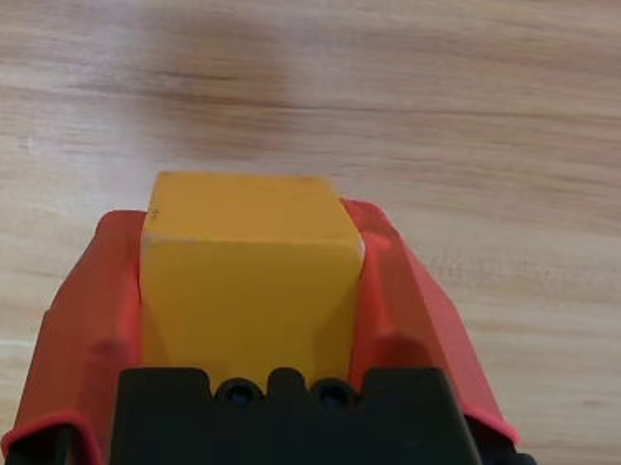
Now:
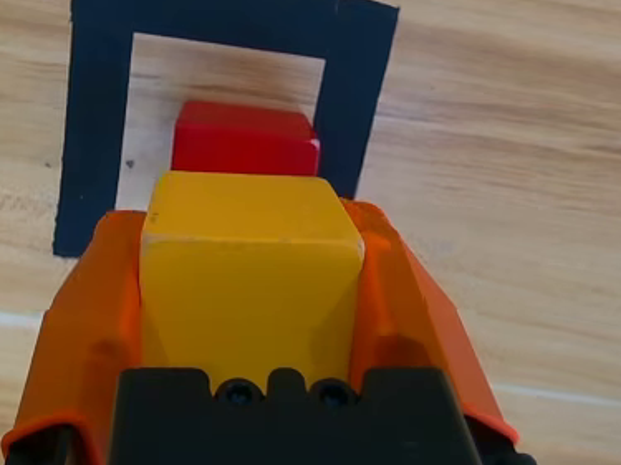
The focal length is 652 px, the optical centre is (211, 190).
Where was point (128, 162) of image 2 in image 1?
out of view
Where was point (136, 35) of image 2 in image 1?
out of view
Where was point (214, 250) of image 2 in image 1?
moved
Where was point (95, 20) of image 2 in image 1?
out of view
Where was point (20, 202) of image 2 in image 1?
out of view
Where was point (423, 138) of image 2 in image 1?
out of view
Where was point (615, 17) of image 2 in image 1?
out of view
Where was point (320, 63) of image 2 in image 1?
out of view
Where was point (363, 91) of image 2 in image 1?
out of view
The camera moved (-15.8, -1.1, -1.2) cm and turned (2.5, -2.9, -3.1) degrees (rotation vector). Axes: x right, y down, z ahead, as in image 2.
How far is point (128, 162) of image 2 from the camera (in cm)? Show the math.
In image 1: out of view, so can't triangulate
Depth: about 22.3 cm
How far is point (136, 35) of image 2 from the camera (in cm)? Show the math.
In image 1: out of view, so can't triangulate
Depth: about 20.9 cm
